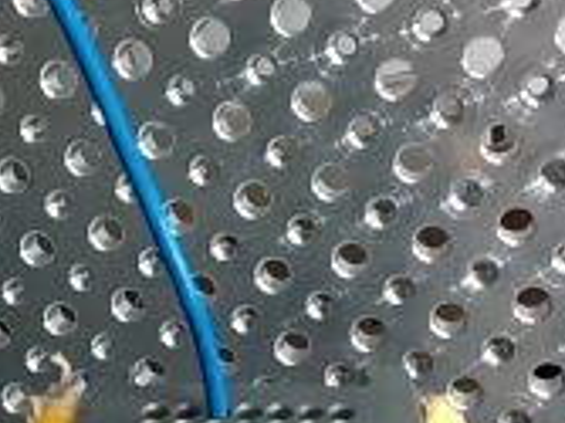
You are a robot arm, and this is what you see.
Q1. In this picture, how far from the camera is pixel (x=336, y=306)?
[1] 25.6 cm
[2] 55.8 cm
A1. 1

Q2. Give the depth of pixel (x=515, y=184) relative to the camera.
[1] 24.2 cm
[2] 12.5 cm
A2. 1

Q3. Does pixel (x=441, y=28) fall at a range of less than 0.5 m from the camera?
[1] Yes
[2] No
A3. 1

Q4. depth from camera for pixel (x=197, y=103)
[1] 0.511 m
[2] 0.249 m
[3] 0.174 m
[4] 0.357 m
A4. 2

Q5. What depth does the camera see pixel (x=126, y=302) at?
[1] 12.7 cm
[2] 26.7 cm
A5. 2

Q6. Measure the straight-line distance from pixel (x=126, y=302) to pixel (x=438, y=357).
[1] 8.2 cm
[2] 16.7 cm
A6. 1

